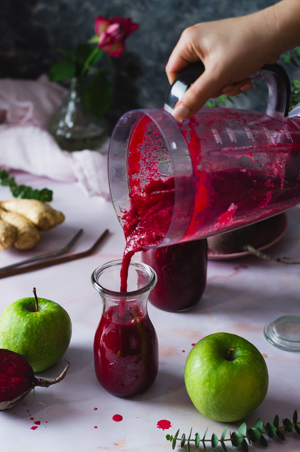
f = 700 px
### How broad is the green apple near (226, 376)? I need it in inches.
around 2.9 inches

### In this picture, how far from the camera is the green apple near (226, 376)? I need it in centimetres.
around 56.7 centimetres

